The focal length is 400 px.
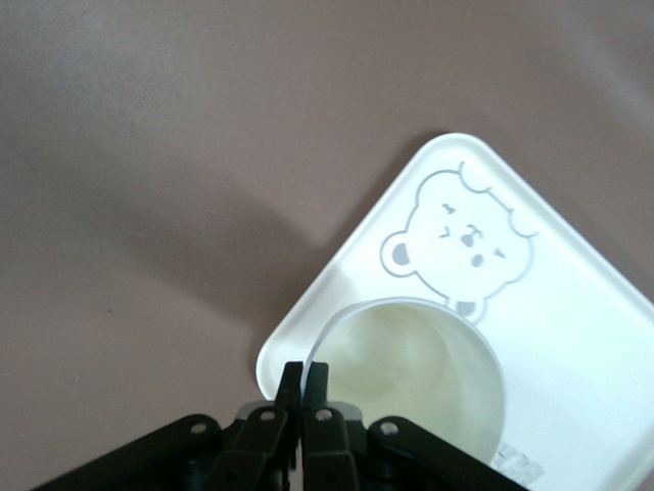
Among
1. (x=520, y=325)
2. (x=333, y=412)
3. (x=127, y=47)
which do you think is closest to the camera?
(x=333, y=412)

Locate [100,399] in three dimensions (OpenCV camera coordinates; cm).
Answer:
(-15.1, 9.8, 25.8)

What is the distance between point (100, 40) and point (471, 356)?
10.52 inches

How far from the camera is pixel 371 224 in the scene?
262mm

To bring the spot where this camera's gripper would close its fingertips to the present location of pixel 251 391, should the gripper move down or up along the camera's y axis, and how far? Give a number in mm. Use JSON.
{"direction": "down", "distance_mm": 35}

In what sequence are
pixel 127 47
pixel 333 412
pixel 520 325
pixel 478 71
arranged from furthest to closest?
pixel 520 325, pixel 478 71, pixel 127 47, pixel 333 412

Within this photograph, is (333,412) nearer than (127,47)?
Yes

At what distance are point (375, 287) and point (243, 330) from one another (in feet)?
0.305

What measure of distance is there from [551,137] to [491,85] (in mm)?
58

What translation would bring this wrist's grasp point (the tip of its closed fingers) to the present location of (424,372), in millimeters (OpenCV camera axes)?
(61, 3, 47)

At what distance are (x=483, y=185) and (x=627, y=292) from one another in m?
0.141

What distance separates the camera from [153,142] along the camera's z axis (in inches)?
9.49

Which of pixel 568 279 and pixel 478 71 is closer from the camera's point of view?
pixel 478 71

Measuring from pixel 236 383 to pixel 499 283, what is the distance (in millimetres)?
196

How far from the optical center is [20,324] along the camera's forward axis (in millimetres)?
245

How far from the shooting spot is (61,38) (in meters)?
0.226

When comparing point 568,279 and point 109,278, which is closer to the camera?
point 109,278

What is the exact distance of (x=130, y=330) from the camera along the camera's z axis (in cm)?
25.5

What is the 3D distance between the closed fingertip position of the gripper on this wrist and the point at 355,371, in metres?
0.073

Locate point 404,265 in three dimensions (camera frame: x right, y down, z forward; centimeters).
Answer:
(5.0, 1.0, 26.8)

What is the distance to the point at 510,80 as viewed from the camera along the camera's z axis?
0.266m

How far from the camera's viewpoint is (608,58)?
27.3 centimetres

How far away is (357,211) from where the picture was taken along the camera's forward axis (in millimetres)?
264

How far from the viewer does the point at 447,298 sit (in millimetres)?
277

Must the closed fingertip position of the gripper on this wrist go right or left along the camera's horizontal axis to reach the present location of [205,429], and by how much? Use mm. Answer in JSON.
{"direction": "left", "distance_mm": 25}

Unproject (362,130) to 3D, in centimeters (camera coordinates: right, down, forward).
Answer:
(2.1, -7.8, 25.7)

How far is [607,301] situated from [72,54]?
0.395m
